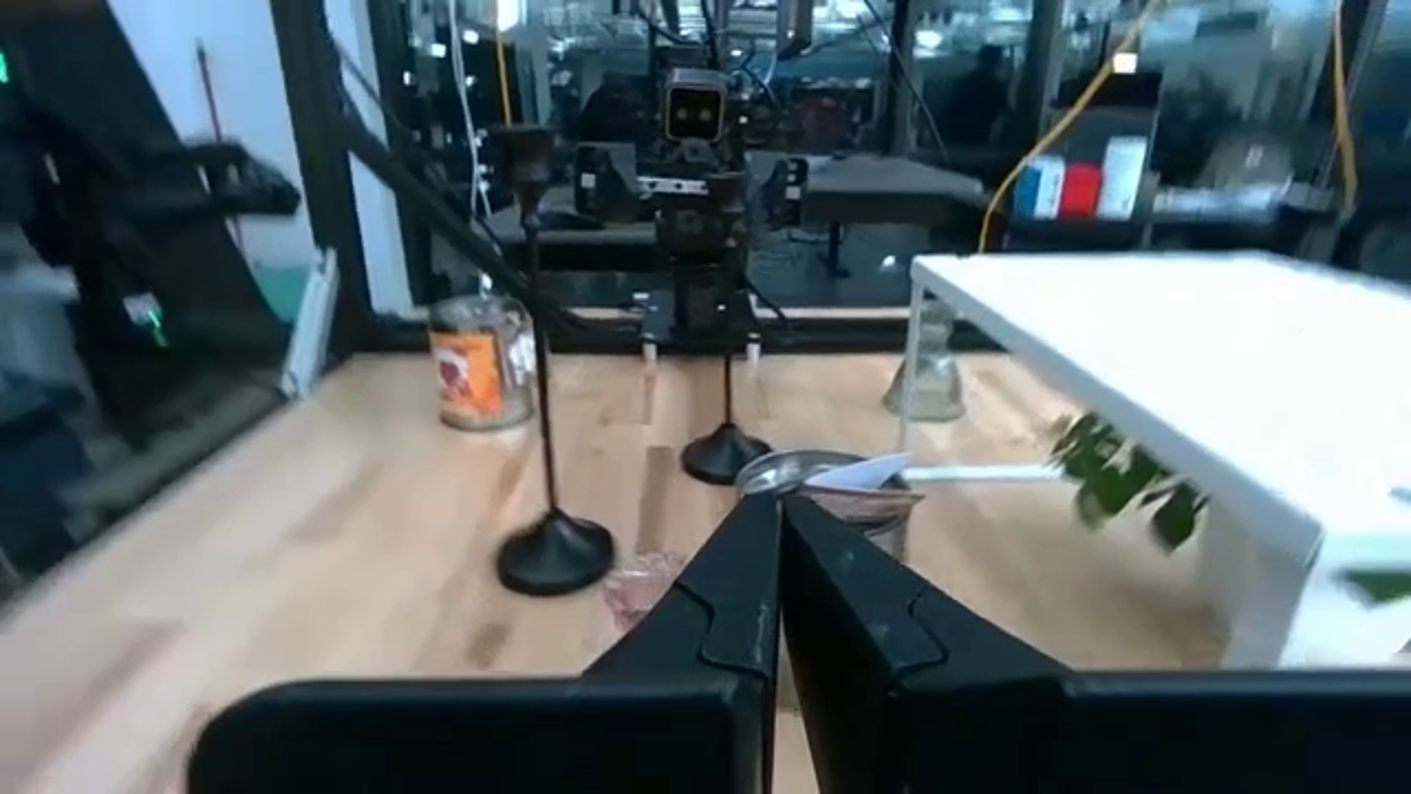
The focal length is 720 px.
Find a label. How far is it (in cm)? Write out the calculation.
Location: (468, 356)
Edges: (462, 334), (473, 415)
Size in pixels = √((473 - 462)² + (415 - 334)²) = 82 px
True size ≈ 6.6 cm
Depth = focal length · true size / size in pixels = 720 · 6.6 / 82 = 58.0 cm
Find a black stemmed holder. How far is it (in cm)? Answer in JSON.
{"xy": [556, 554], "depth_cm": 39.3}
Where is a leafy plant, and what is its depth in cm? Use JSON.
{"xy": [1125, 481], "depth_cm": 35.5}
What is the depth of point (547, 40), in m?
3.178
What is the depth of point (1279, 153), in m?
2.495
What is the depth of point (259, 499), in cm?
47.2
